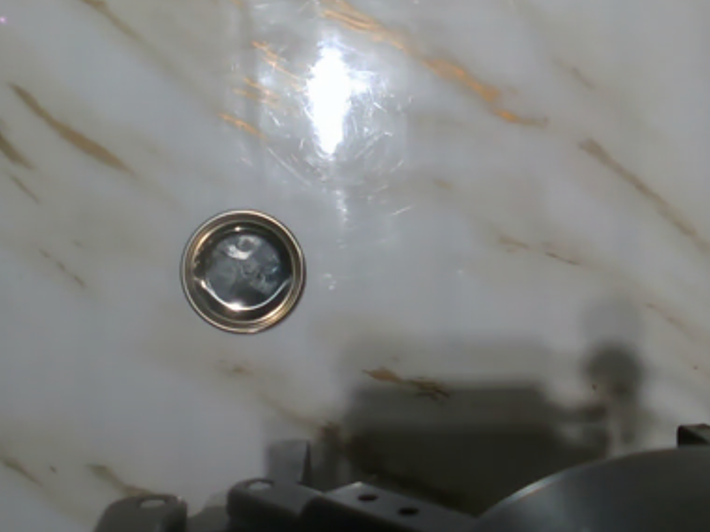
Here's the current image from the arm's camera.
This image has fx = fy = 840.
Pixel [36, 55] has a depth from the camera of 42.1 cm.
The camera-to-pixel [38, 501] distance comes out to 43.2 cm.
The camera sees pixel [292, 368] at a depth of 43.0 cm.
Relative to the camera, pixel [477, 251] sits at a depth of 42.9 cm.
